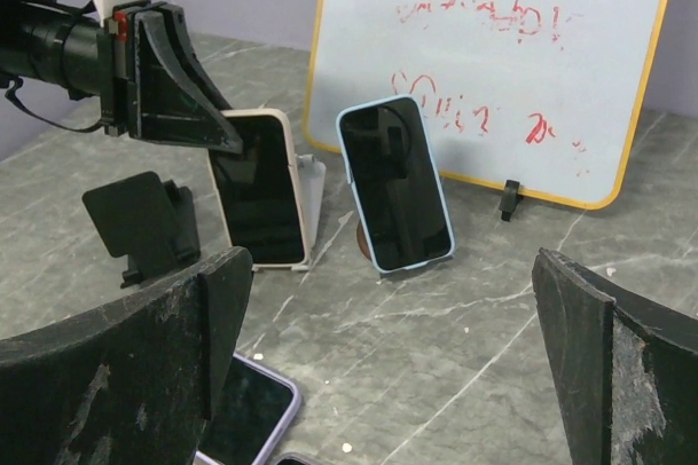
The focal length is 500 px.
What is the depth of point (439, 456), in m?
0.351
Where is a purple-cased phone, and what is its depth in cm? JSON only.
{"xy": [271, 443], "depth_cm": 35.9}
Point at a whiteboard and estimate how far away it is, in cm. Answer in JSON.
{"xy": [491, 20], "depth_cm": 48.0}
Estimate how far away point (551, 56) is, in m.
0.463
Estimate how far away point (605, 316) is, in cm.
9.6
